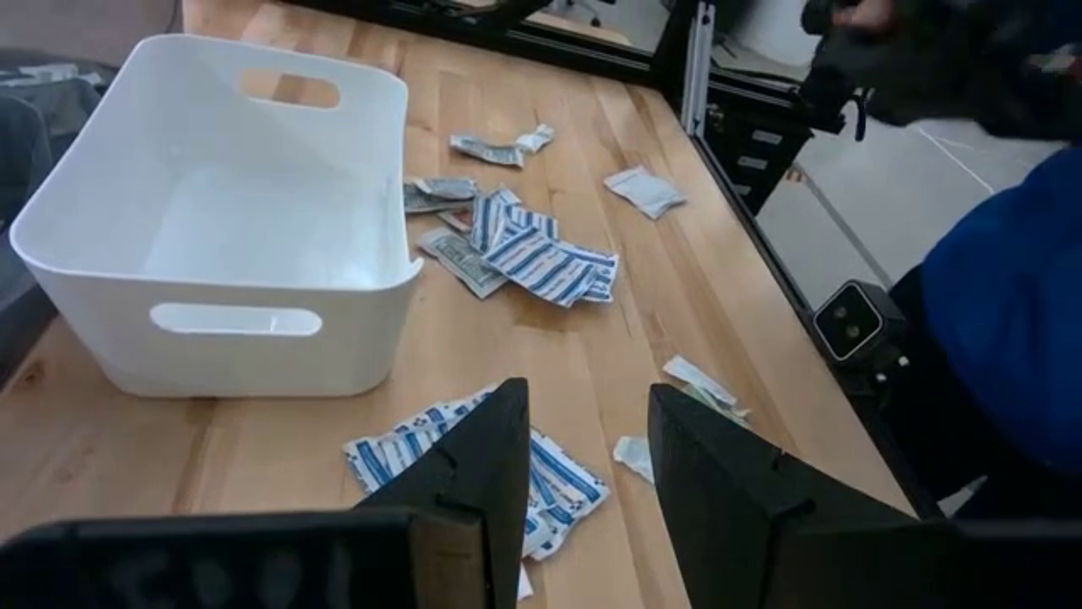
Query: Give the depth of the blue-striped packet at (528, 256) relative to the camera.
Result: ~36.3 centimeters
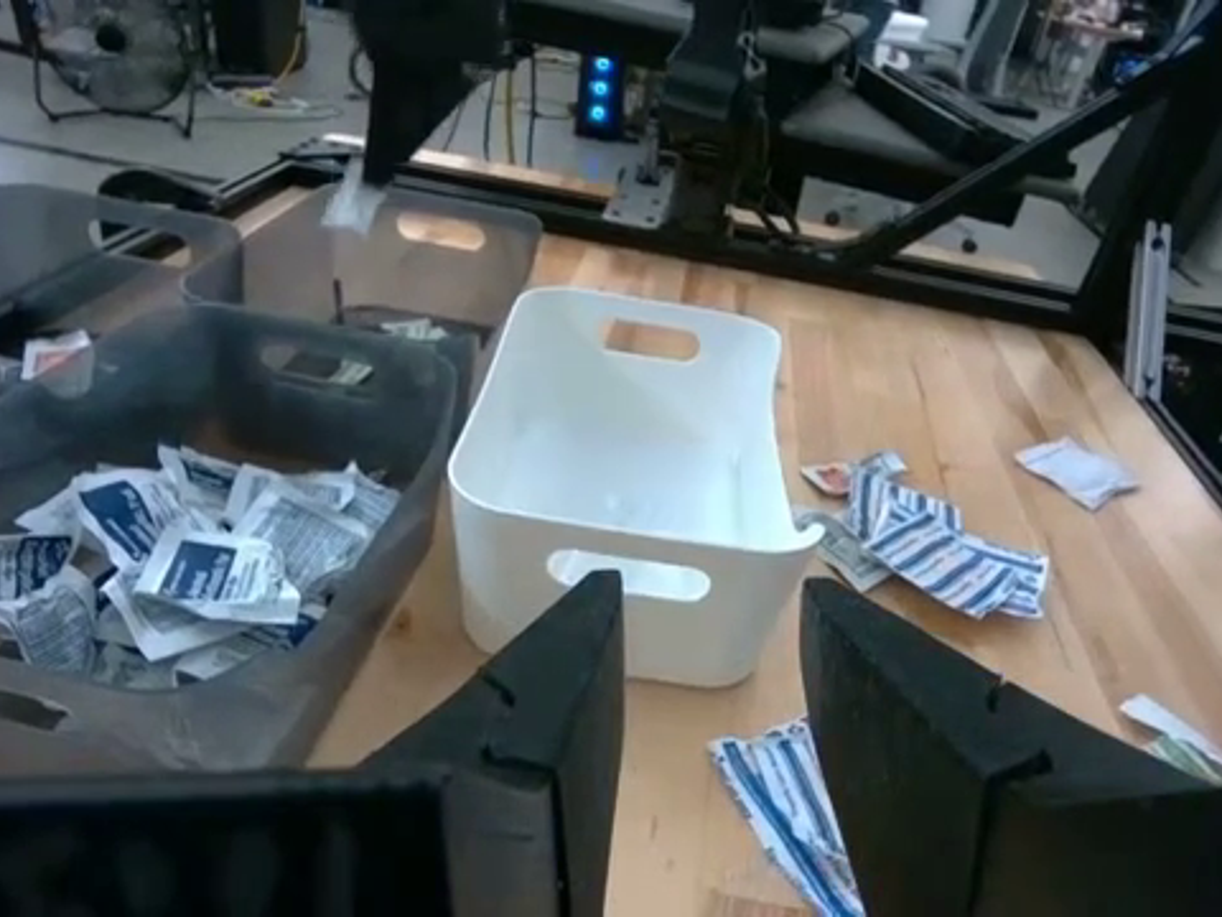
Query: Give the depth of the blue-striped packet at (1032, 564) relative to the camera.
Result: ~36.7 centimeters
